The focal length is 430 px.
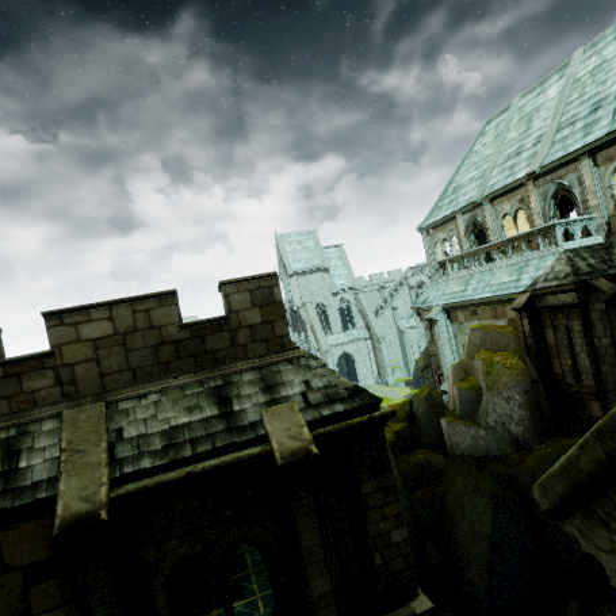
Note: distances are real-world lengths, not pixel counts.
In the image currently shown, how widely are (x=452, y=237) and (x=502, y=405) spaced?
15.1m

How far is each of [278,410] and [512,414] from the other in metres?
10.9

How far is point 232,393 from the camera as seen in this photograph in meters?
9.53

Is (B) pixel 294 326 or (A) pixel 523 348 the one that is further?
(B) pixel 294 326

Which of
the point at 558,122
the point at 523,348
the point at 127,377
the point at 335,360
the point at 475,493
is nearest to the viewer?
the point at 127,377

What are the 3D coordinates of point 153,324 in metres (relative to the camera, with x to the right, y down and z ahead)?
(-3.40, 0.38, 9.74)

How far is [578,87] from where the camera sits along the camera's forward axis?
20.7 m

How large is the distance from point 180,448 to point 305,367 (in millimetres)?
3200

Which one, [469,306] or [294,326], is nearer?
[469,306]

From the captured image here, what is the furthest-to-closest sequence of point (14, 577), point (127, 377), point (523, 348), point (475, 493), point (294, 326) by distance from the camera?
1. point (294, 326)
2. point (523, 348)
3. point (475, 493)
4. point (127, 377)
5. point (14, 577)

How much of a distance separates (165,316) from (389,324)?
1971 inches

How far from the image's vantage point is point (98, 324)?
9460mm

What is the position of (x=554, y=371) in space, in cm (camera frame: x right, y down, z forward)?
(1058, 276, 1813)

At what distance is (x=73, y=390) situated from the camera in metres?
9.23

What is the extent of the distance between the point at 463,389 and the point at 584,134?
12414 mm

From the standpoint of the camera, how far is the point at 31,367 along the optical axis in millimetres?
9084

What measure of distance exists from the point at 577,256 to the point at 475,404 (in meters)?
7.25

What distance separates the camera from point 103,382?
939cm

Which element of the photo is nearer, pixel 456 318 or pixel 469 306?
pixel 469 306

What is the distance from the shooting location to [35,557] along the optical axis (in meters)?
7.69

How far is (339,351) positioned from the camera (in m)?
54.2

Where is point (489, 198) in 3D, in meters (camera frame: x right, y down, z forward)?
(10.31, -6.16, 24.25)

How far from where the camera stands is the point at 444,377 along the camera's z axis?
82.3ft
